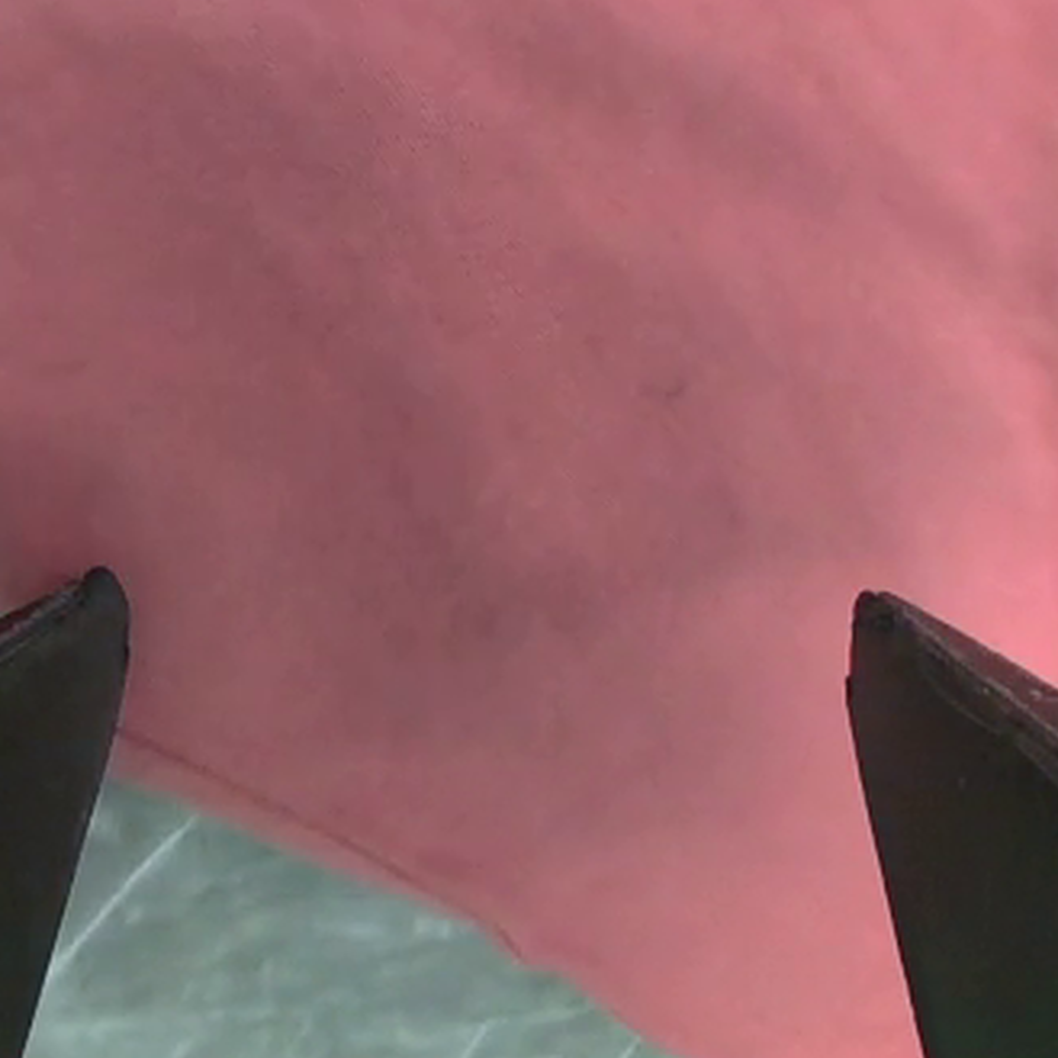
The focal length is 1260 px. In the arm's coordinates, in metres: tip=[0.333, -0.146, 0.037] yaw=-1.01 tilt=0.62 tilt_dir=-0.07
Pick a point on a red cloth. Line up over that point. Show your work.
Red cloth: at (525, 191)
Going straight down, the gripper lands at: (417, 527)
Gap right in the picture ≈ 0.014 m
Gap up in the picture ≈ 0.045 m
Picture right, in the arm's axes = (cos(yaw), sin(yaw)) = (cos(-1.01), sin(-1.01)) = (0.532, -0.847)
Picture up, in the arm's axes = (-sin(yaw), cos(yaw)) = (0.847, 0.532)
Move = gap right × picture right + gap up × picture up = 0.014 × (0.532, -0.847) + 0.045 × (0.847, 0.532) = (0.046, 0.012) m
Target = tip + move = (0.333, -0.146) + (0.046, 0.012) = (0.379, -0.134) m
Distance to move = √(0.046² + 0.012²) = 0.048 m
Lined up before the move (within 0.02 m)? 0.048 ≥ 0.02, so no
